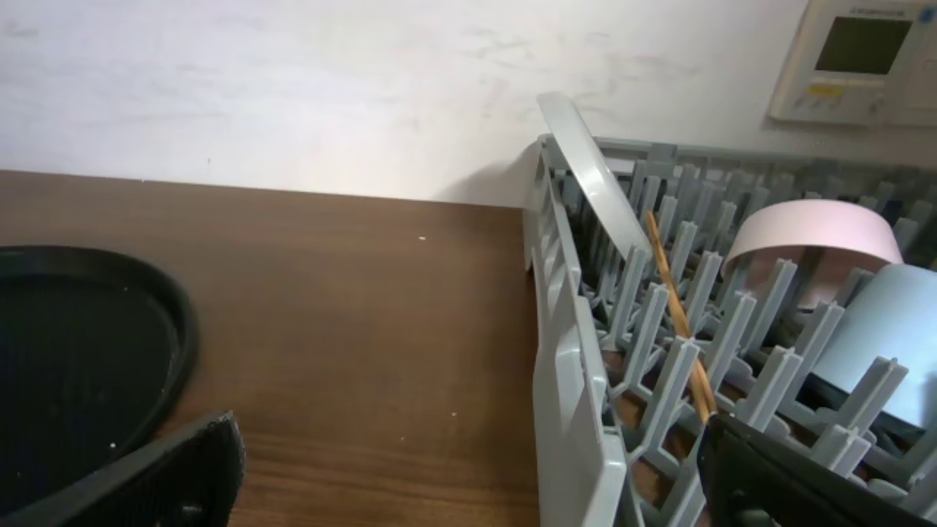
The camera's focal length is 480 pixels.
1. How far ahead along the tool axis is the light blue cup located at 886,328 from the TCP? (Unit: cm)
16.9
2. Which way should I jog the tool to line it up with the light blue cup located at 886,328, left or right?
right
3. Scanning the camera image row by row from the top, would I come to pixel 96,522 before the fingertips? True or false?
false
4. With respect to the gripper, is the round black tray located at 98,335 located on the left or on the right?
left
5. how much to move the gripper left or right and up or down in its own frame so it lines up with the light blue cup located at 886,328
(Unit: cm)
25.1 to the right; 8.2 down
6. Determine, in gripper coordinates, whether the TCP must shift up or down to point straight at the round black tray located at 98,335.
down
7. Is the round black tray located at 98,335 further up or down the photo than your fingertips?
up
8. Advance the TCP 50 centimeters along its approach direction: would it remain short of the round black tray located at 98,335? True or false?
false
